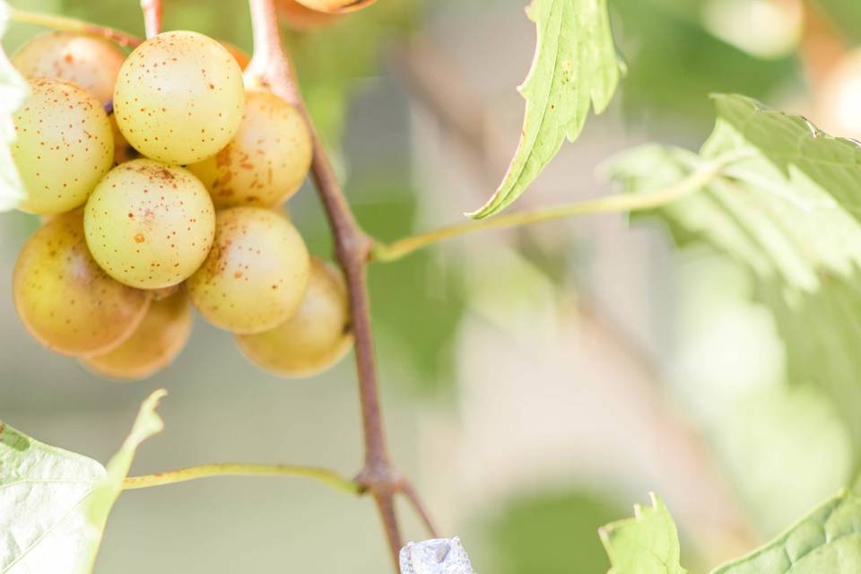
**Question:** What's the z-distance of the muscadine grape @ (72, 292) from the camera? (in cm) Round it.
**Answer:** 30 centimetres

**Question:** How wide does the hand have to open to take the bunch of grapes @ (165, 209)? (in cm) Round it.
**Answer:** 7 centimetres

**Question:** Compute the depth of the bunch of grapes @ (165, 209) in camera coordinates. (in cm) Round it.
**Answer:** 29 centimetres

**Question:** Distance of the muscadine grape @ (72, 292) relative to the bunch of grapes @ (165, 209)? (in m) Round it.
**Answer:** 0.03 metres

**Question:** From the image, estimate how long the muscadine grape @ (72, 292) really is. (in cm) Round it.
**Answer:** 3 centimetres

